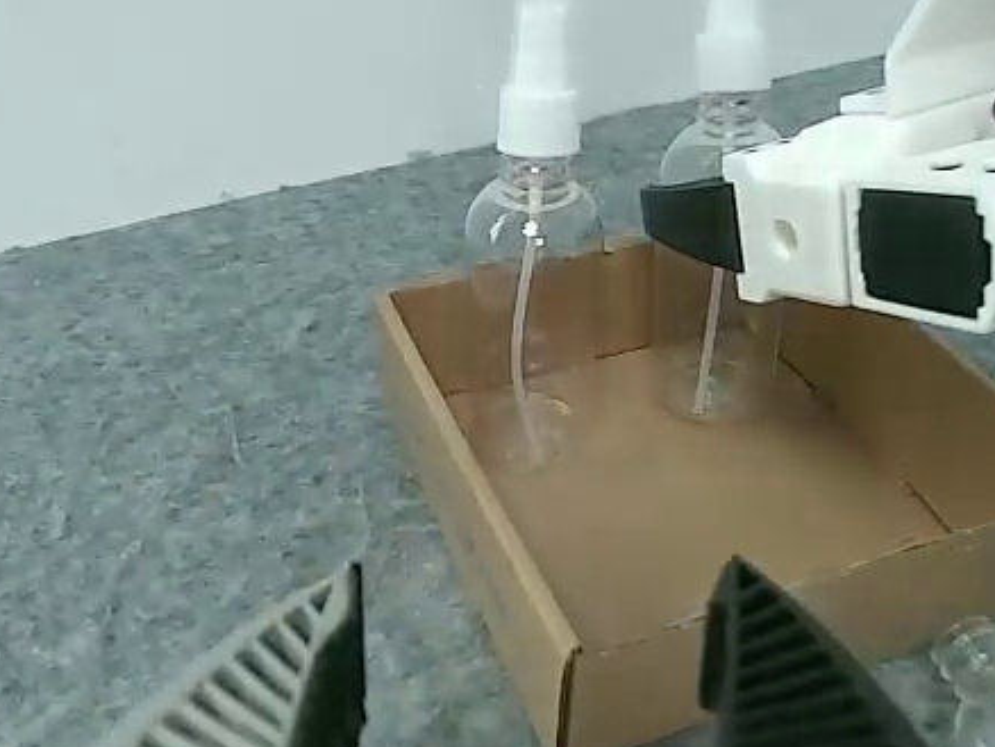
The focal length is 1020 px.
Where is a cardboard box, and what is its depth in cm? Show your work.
Position in the image: (893, 489)
Edge pixels: (447, 542), (967, 363)
Apparent size = √((967 − 447)² + (542 − 363)²) = 550 px
True size ≈ 16.4 cm
Distance from the camera = focal length × true size ÷ apparent size = 1020 × 16.4 ÷ 550 = 30.4 cm
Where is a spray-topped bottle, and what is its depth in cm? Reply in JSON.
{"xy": [716, 346], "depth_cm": 35.6}
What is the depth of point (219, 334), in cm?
38.9
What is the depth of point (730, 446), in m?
0.356
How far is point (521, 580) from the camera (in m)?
0.248
